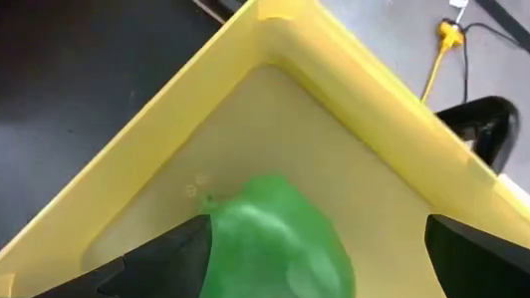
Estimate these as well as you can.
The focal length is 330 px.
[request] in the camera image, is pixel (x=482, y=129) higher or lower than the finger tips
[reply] Higher.
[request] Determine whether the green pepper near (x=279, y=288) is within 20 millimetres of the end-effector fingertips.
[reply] No.
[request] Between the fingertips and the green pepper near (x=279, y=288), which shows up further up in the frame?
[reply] The fingertips.
